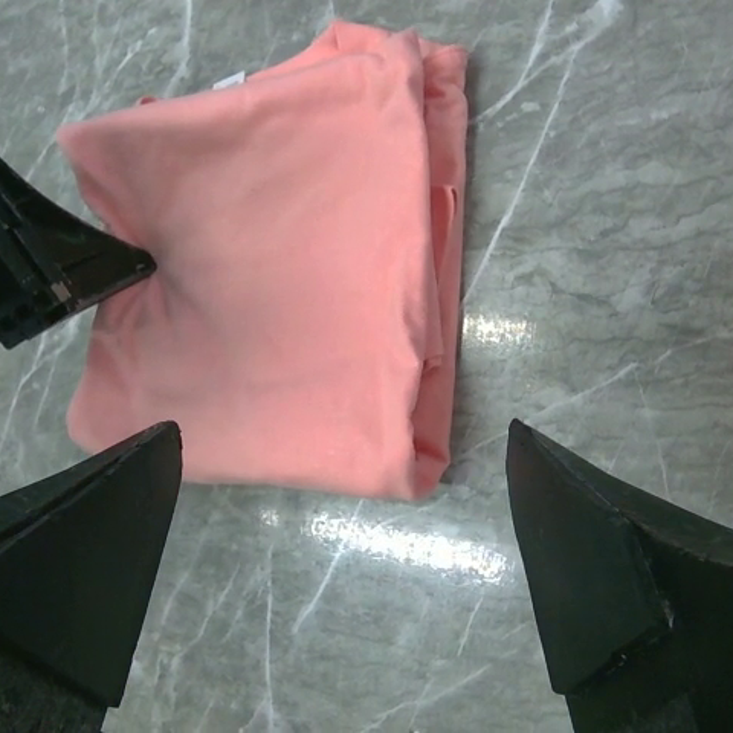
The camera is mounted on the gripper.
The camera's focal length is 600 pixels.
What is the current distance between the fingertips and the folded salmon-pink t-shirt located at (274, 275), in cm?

19.4 cm.

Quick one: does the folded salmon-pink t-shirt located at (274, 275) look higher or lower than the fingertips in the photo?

Higher.

